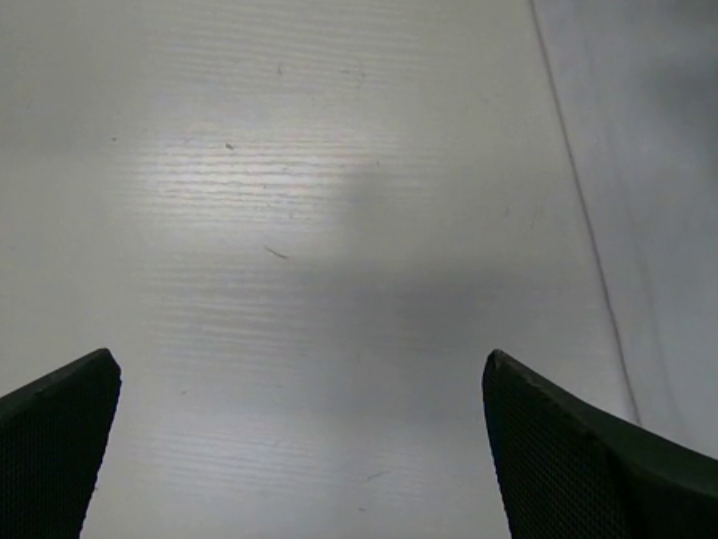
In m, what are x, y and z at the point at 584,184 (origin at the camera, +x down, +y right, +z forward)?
(-0.041, 0.109, 0.313)

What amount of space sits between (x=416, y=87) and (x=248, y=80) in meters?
0.082

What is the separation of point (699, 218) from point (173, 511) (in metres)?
0.309

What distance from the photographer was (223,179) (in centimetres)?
31.4

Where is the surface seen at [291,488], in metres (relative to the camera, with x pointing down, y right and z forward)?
(0.117, -0.036, 0.331)

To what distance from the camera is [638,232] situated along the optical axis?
1.036ft

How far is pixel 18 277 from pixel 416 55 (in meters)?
0.233

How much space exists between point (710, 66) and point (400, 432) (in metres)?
0.233

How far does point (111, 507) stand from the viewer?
1.088 ft

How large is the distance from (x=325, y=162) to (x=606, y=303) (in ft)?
0.515

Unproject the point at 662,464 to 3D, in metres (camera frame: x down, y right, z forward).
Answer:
(0.026, 0.040, 0.083)

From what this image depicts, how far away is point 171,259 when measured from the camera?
31.8 cm

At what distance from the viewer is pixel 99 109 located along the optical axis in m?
0.310

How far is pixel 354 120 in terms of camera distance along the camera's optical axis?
1.019 ft

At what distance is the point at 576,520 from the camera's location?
93 millimetres

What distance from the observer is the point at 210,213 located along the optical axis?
1.035 feet

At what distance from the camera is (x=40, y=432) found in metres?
0.104

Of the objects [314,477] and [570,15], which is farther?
[314,477]

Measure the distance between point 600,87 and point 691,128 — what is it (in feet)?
0.158
